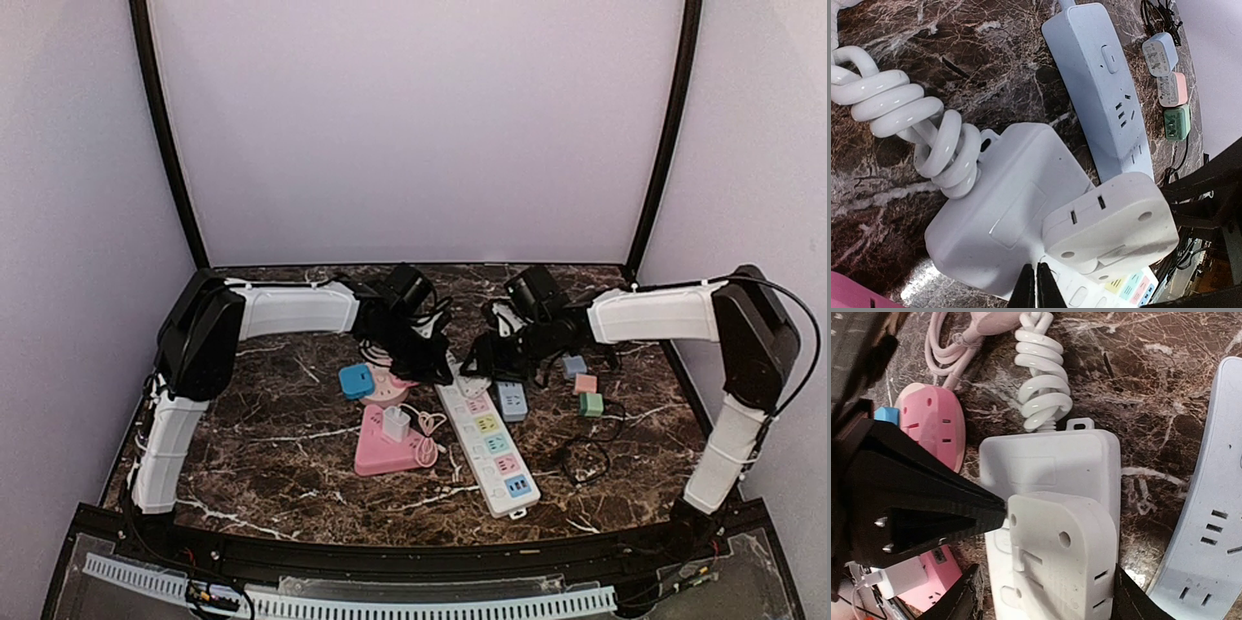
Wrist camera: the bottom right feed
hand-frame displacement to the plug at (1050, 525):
right: 0.00 m; up: 0.03 m; forward: 0.00 m
